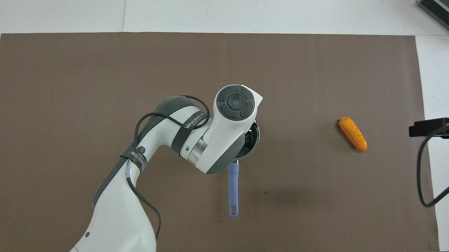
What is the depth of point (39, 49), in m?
0.92
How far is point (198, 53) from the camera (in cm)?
92.4
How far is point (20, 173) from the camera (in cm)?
84.8
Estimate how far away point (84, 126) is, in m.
0.87
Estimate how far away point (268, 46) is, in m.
0.93
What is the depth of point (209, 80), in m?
0.90
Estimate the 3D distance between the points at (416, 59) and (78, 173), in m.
1.32
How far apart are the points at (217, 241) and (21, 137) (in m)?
0.79
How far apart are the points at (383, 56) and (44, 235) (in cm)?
138.6
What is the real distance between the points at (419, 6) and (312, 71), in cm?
51.9
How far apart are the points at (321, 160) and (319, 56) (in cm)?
39.9
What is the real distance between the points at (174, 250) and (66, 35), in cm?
89.5
